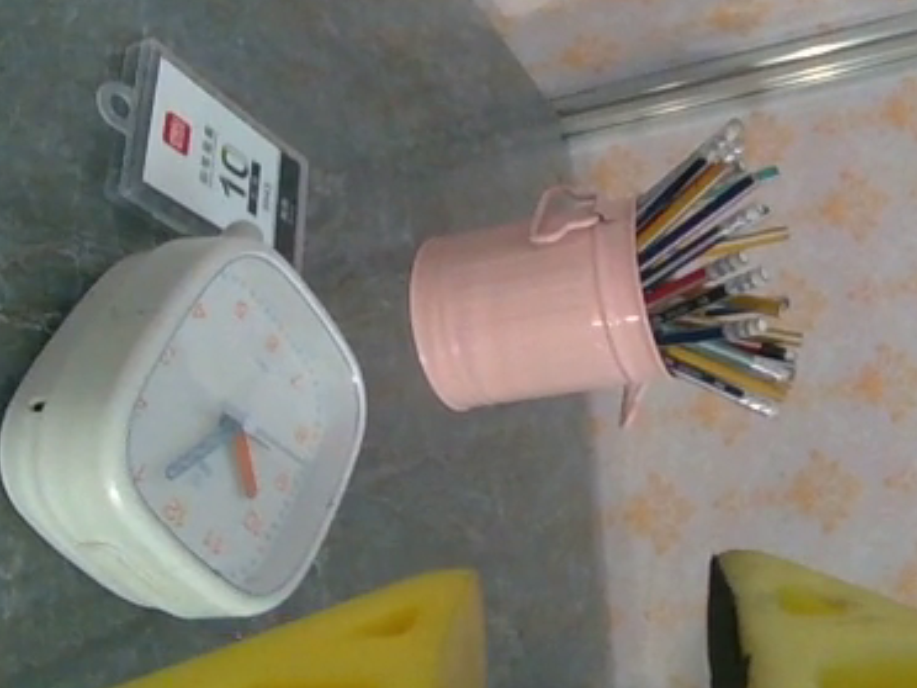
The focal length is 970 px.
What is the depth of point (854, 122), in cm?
78.8
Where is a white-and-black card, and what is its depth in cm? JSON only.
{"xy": [213, 159], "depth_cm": 32.5}
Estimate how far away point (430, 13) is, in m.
0.573
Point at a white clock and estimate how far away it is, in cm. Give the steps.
Location: (188, 430)
Edge pixels: (91, 575), (304, 285)
Size in the image = √((304 - 91)² + (575 - 285)²) = 360 px
True size ≈ 9.5 cm
Distance = focal length × true size / size in the image = 970 × 9.5 / 360 = 25.6 cm
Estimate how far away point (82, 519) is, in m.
0.228
